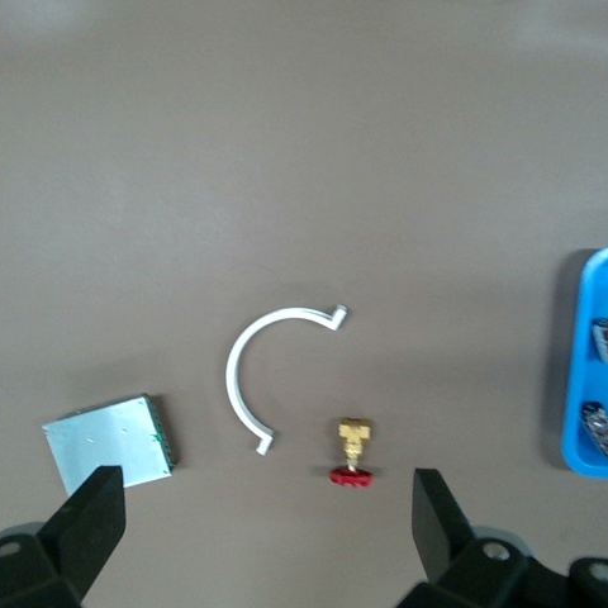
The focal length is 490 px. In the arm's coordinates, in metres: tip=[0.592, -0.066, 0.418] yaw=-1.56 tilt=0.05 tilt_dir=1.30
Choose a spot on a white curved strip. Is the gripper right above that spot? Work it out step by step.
White curved strip: pixel (333, 322)
Going straight down, the gripper lands at: (306, 334)
Error right in the picture ≈ 0.031 m
Error up in the picture ≈ 0.018 m
Picture right, in the arm's axes = (cos(yaw), sin(yaw)) = (cos(-1.56), sin(-1.56)) = (0.011, -1.000)
Picture up, in the arm's axes = (-sin(yaw), cos(yaw)) = (1.000, 0.011)
Move = error right × picture right + error up × picture up = 0.031 × (0.011, -1.000) + 0.018 × (1.000, 0.011) = (0.018, -0.031) m
Target = tip + move = (0.592, -0.066) + (0.018, -0.031) = (0.610, -0.097) m
Length of the move = √(0.018² + (-0.031)²) = 0.036 m
Lined up (within 0.02 m)? 0.036 ≥ 0.02, so no
